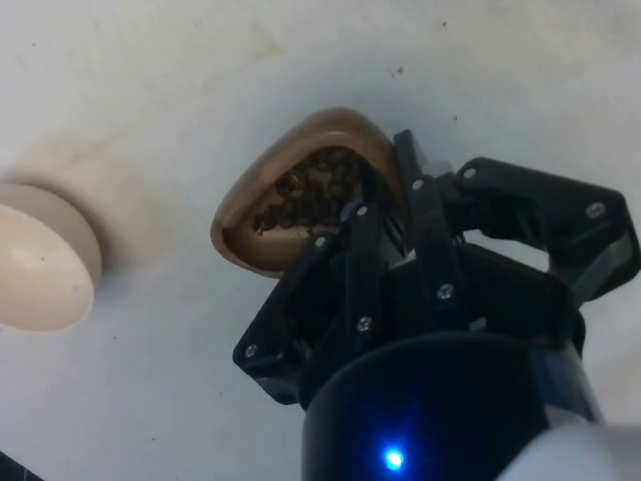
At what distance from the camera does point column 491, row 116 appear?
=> 35.6 cm.
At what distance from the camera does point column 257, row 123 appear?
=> 37.9 cm.
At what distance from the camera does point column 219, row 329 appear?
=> 50.4 cm.
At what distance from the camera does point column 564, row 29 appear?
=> 32.0 cm.
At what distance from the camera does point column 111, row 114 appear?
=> 39.0 cm.
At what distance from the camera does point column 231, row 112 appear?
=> 37.7 cm.
